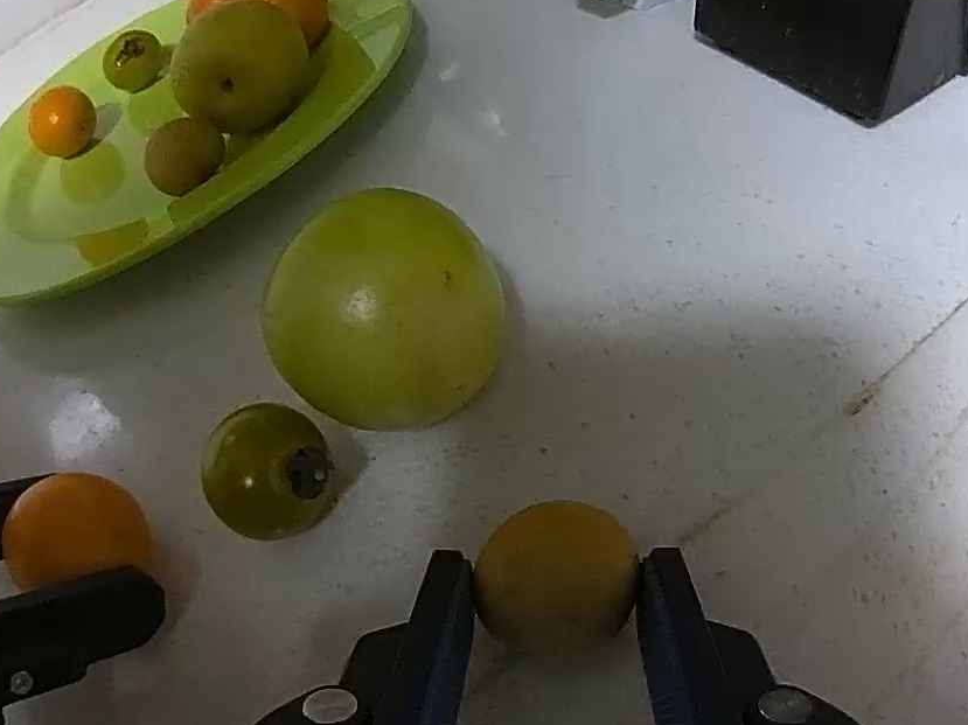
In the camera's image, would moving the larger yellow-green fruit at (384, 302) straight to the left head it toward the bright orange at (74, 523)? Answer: yes
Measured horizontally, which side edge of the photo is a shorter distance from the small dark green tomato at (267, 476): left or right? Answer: left
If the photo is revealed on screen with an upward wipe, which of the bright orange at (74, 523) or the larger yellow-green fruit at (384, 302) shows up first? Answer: the bright orange
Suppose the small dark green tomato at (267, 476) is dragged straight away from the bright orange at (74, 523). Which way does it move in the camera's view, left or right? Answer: right
